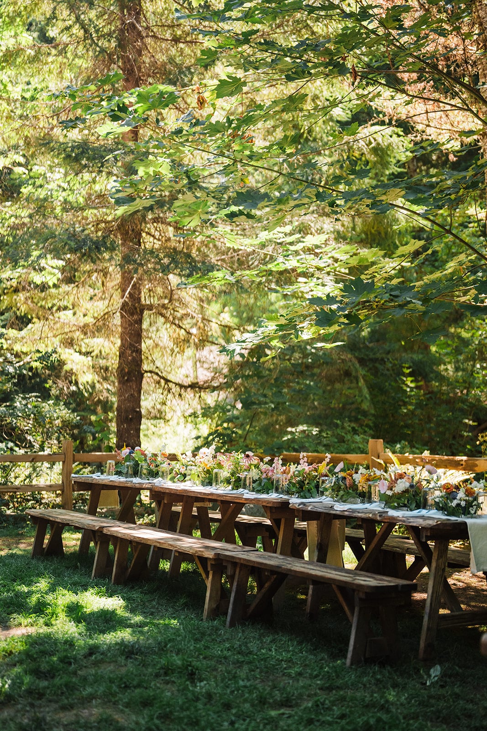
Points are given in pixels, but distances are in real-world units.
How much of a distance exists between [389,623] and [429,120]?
5019 millimetres

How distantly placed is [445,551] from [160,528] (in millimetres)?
3627

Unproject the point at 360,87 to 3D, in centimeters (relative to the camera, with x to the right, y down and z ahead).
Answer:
(88, -210, 518)

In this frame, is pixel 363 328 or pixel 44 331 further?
pixel 44 331

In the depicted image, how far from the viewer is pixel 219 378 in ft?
38.9

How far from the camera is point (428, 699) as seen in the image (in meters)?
3.61

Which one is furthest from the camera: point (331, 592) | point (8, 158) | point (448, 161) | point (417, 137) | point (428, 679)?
point (448, 161)

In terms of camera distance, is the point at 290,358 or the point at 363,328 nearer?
the point at 363,328

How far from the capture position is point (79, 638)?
4441 mm

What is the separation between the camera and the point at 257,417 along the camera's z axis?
451 inches

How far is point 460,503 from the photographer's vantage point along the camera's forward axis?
4582mm

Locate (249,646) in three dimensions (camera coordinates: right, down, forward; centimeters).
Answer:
(4, 180, 441)

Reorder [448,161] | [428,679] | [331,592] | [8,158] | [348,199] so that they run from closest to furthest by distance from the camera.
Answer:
1. [428,679]
2. [348,199]
3. [331,592]
4. [8,158]
5. [448,161]

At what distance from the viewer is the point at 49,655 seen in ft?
13.5

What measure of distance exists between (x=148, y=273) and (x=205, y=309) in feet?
6.20

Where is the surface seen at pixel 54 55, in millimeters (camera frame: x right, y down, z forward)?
(-2757, -4500, 9992)

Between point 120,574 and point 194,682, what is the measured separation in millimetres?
2643

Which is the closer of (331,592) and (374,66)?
(374,66)

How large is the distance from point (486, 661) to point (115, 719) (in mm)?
2439

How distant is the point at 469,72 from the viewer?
6.39m

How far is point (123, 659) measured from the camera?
161 inches

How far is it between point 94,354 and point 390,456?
5.89m

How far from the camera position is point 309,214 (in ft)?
34.3
